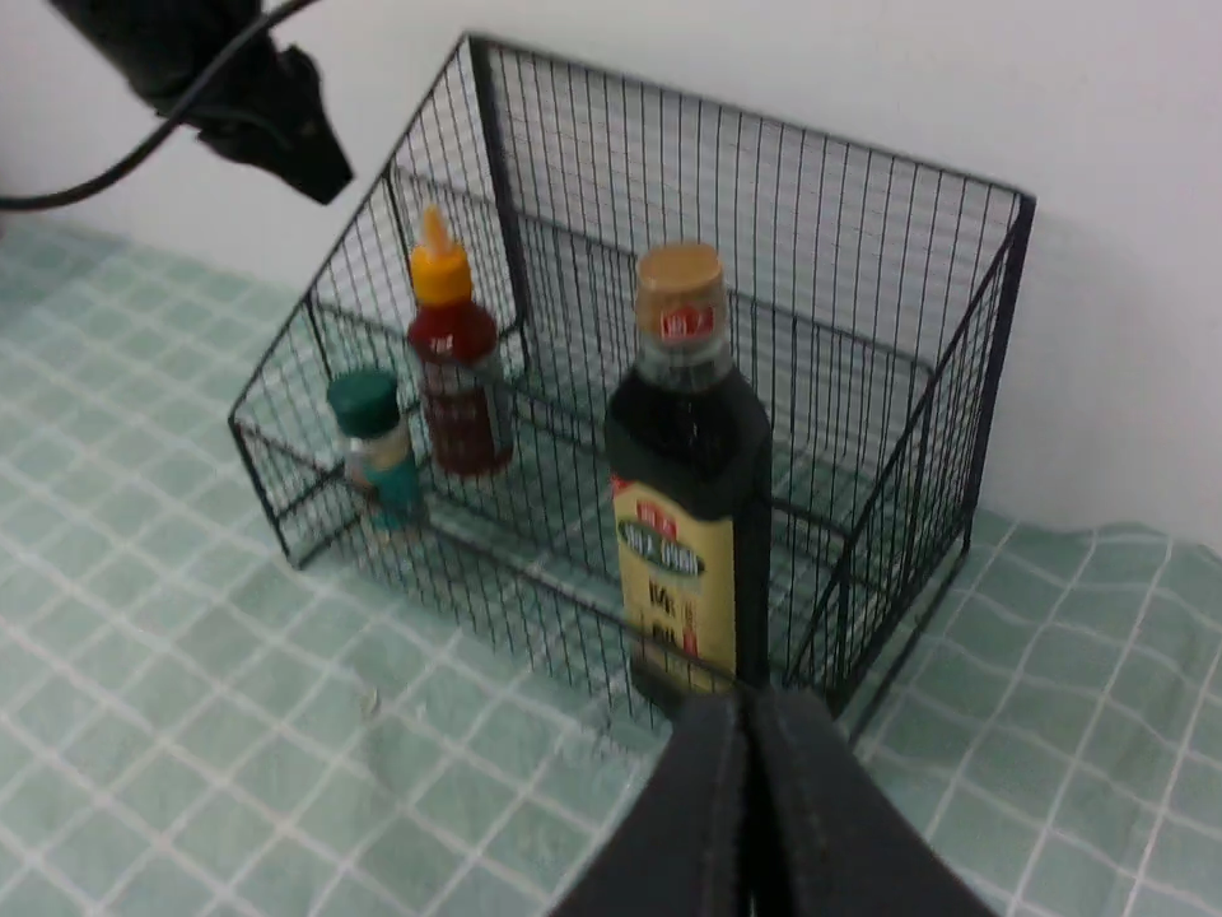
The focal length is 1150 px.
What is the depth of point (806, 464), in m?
0.775
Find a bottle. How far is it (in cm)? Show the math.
Position in the image: (685, 422)
Edges: (611, 464), (770, 464)
Span in the image = 770 - 611 = 159 px
Actual span ≈ 6.8 cm
Depth = focal length × actual span / span in the image = 1150 × 6.8 / 159 = 49.2 cm
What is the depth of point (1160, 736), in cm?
61.2
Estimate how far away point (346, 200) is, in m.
0.860
